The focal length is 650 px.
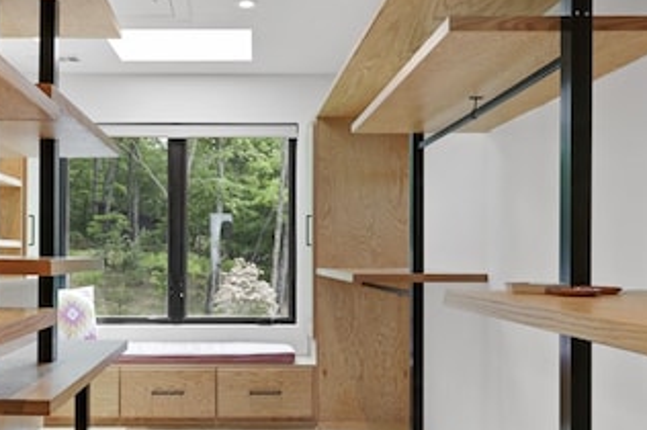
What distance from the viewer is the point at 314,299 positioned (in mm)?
4002

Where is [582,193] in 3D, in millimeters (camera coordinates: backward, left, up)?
(-1299, -472, 35)

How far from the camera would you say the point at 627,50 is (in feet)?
5.22

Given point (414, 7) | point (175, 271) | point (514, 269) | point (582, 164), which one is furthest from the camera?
point (175, 271)

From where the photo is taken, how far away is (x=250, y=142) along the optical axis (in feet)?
15.6

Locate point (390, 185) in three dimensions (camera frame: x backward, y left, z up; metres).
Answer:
(-4.14, -0.39, 0.17)

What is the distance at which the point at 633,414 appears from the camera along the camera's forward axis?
1703 millimetres

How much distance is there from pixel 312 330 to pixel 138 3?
7.19 ft

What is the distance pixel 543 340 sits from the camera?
222 cm

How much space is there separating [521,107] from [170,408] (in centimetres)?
263

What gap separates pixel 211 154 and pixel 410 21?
2.73 m

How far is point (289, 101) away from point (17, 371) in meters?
3.19

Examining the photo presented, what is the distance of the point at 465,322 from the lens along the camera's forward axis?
3030 mm

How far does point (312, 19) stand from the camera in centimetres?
362

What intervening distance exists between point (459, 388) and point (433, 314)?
51cm

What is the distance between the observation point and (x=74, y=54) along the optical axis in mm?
3962

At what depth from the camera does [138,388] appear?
3.76m

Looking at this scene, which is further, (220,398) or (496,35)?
(220,398)

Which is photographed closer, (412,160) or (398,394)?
(412,160)

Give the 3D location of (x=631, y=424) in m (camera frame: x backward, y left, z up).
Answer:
(-1.71, -0.75, -0.53)

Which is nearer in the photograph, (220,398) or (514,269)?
(514,269)

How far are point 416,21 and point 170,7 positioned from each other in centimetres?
161

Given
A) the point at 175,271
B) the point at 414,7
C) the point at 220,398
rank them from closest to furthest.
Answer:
the point at 414,7 → the point at 220,398 → the point at 175,271
